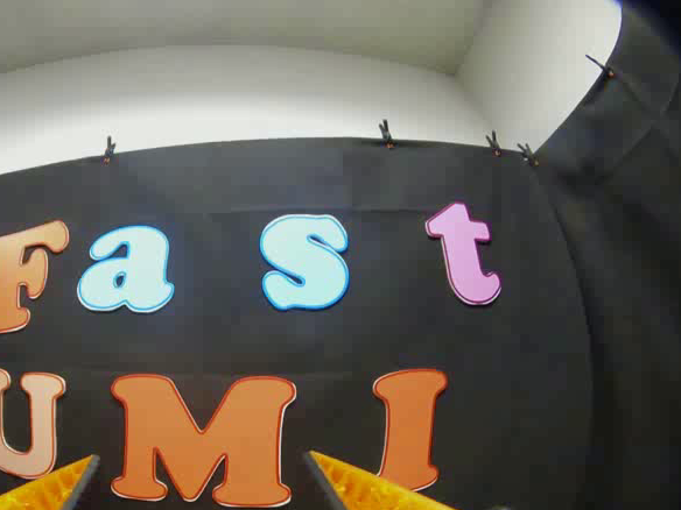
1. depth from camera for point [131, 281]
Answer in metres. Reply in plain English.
The z-distance from the camera to point [131, 281] is 0.687 metres.
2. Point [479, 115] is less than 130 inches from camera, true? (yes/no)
Yes.
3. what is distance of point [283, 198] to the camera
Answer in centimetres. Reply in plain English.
From where the picture was taken, point [283, 198] is about 80.6 centimetres away.
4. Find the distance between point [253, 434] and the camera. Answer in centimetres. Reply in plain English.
Point [253, 434] has a depth from the camera of 58.9 centimetres.
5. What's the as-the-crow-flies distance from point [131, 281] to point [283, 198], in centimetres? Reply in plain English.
The estimated distance from point [283, 198] to point [131, 281] is 37.9 centimetres.
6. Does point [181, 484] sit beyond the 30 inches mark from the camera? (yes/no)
No.
